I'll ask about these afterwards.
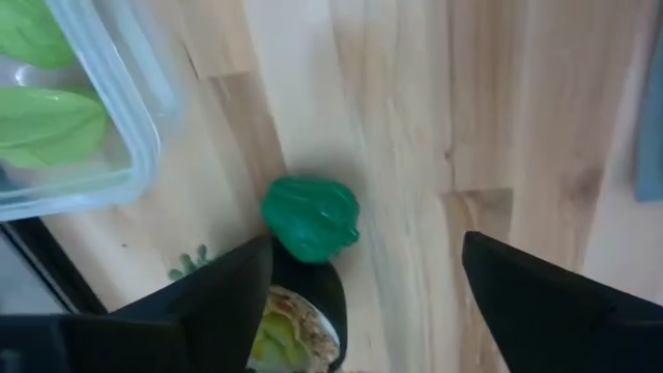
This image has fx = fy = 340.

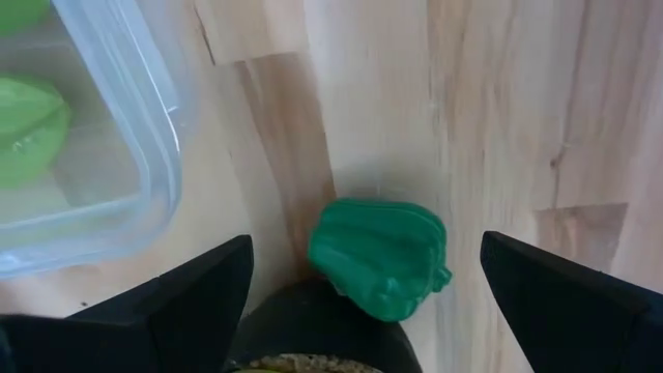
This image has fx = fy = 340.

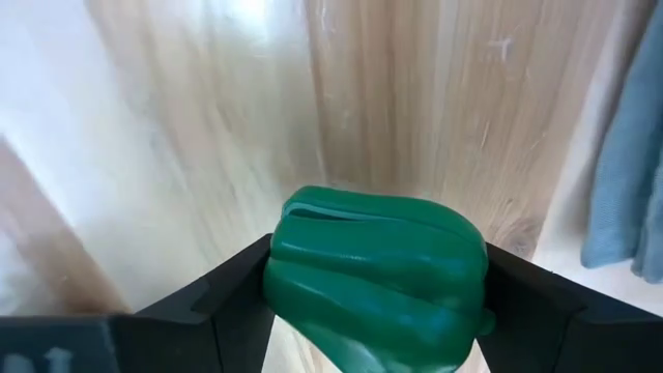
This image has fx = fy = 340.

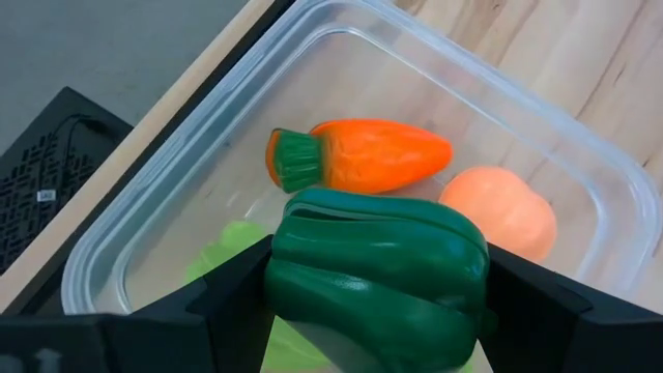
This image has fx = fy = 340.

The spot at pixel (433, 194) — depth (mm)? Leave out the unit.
193
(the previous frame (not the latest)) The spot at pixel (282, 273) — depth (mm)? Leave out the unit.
80
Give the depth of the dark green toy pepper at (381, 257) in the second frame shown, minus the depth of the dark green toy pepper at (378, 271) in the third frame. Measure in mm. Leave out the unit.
50
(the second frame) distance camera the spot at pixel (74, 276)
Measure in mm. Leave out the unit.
186
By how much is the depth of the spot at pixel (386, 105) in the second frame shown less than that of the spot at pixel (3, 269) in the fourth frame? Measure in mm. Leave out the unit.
295
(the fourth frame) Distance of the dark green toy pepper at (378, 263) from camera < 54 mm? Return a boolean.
False
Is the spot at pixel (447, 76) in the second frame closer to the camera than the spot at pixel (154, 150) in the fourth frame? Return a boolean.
True
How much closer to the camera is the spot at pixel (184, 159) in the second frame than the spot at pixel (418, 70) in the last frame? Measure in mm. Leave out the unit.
62
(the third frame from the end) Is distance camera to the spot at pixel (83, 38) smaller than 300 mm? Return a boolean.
True
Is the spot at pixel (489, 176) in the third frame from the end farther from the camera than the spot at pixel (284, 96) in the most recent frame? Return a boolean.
False
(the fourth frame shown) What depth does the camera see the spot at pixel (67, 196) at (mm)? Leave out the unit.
445
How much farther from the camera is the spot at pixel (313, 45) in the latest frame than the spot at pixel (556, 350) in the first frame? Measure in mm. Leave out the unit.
147
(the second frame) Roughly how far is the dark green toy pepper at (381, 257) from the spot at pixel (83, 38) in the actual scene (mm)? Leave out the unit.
141
